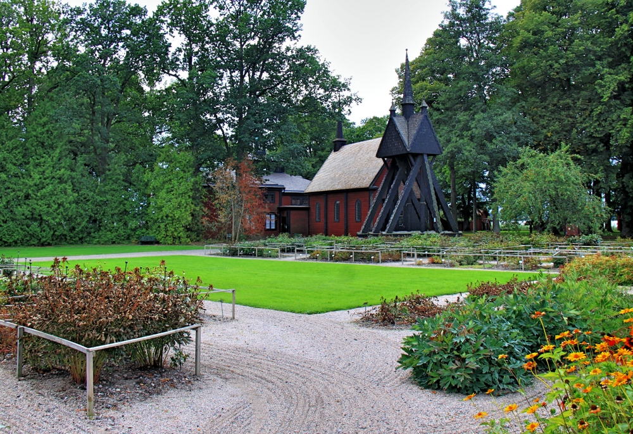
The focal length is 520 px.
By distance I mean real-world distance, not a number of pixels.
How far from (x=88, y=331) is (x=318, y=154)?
54.7 m

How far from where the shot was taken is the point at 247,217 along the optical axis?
36.3m

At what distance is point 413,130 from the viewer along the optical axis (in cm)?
3127

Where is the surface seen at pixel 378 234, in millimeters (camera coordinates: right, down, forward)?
(3663, 1041, 30750)

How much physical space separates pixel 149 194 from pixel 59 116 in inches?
343

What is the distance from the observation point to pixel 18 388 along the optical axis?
229 inches

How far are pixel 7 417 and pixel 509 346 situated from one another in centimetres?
519

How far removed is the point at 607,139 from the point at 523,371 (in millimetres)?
36613

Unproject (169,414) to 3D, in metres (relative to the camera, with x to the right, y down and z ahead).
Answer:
(-1.41, 1.90, 5.04)

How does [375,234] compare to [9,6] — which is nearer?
[375,234]

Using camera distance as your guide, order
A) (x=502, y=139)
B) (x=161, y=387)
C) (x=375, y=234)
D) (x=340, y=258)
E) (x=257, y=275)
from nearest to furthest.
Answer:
1. (x=161, y=387)
2. (x=257, y=275)
3. (x=340, y=258)
4. (x=375, y=234)
5. (x=502, y=139)

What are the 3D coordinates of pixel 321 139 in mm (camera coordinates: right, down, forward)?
(550, -9027, 60688)

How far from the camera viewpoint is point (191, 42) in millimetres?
41156

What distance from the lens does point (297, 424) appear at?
15.9 feet

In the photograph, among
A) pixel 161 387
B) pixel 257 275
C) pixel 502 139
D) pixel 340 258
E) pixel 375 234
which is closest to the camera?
pixel 161 387

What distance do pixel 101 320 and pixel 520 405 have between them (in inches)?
171

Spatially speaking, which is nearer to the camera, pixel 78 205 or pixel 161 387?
pixel 161 387

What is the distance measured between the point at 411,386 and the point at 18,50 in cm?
4370

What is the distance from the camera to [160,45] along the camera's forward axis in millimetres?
40125

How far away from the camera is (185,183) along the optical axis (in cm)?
4062

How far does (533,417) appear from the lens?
4.75 m

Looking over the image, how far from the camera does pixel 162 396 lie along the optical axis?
552 cm

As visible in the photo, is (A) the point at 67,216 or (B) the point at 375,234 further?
(A) the point at 67,216
